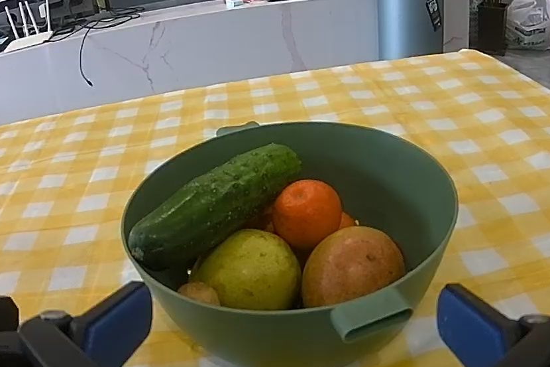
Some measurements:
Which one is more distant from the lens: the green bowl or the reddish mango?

Out of the green bowl and the reddish mango, the one further from the camera is the reddish mango.

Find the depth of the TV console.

Measured from the camera, the TV console is 176.1cm away.

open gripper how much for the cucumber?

The cucumber is roughly 3.8cm across.

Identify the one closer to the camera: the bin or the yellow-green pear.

Of the bin and the yellow-green pear, the shallower in depth is the yellow-green pear.

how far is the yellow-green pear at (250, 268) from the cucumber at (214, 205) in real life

The 3D distance between the cucumber and the yellow-green pear comes to 4.0cm.

